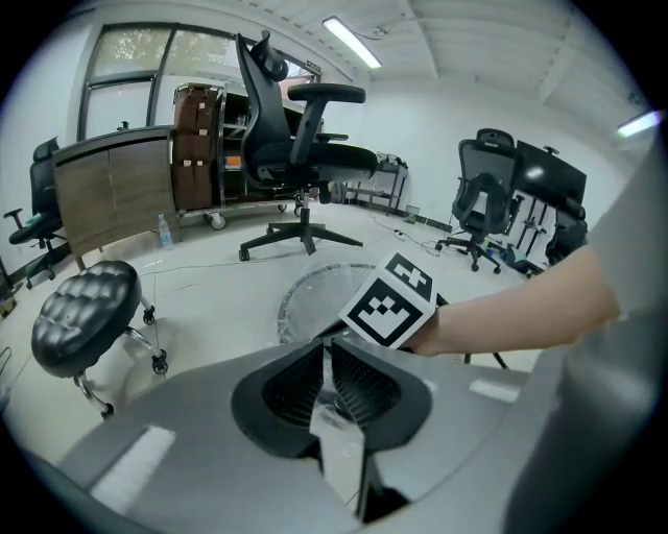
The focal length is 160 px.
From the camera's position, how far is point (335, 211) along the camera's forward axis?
7.320ft

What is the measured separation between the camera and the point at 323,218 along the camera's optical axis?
1.718m

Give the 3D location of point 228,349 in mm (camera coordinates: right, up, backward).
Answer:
(-268, -225, -347)

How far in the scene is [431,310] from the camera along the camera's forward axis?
0.114m

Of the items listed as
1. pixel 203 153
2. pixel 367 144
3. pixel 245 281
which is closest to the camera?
pixel 245 281

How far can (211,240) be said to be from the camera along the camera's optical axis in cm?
90.1

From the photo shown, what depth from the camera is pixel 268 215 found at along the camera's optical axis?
5.206ft

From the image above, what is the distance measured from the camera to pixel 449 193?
6.692 ft

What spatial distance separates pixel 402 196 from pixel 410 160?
25.95 inches

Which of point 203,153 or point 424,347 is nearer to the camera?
point 424,347

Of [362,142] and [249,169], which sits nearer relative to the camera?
[249,169]

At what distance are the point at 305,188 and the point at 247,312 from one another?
1.958 ft

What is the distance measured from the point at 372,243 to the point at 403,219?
1.693m

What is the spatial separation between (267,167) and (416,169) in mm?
2737

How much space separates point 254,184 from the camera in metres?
0.628

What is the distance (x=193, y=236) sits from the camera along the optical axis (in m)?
0.929

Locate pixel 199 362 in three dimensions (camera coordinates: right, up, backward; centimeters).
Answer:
(-32.7, -24.7, -29.4)

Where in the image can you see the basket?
(304, 301)
